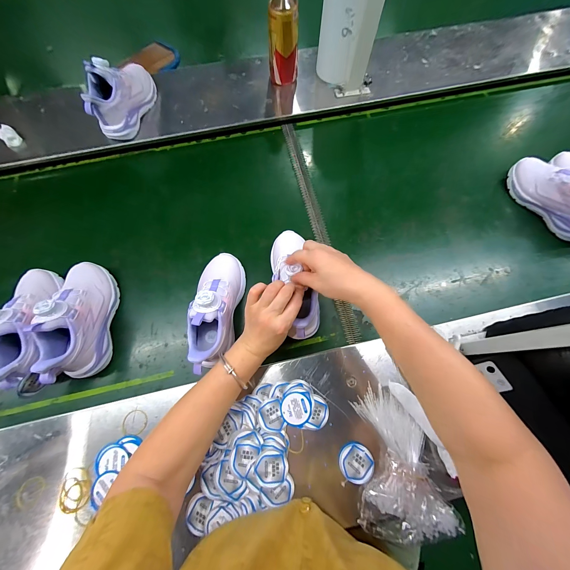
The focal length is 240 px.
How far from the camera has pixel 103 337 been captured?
42.3cm

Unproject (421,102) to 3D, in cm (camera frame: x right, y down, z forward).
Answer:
(36.2, -48.3, 63.9)

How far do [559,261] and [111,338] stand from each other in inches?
35.94

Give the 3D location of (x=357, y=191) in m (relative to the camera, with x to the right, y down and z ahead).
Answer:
(0.167, -0.215, 0.555)

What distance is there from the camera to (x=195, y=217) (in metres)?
0.528

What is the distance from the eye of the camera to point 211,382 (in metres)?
0.338

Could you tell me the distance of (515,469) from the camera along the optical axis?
0.675 feet

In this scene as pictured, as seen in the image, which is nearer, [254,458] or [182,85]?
[254,458]

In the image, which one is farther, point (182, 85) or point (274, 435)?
point (182, 85)

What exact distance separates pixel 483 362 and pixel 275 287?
0.341 metres

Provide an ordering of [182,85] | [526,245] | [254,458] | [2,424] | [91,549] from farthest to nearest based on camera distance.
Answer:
[182,85]
[526,245]
[2,424]
[254,458]
[91,549]

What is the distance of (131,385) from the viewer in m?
0.424

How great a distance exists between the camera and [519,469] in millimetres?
206

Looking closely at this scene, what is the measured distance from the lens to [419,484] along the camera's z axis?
33.0cm

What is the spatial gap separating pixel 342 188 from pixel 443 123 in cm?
33.2

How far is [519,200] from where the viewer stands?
536mm

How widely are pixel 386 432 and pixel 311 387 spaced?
125mm

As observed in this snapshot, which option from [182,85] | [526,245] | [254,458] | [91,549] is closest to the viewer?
[91,549]

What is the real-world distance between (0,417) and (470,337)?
80.2cm

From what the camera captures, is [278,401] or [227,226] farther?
[227,226]

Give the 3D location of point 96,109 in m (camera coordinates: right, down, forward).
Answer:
(-0.385, -0.357, 0.493)

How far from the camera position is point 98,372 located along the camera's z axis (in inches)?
16.59

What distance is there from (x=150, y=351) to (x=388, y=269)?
484mm
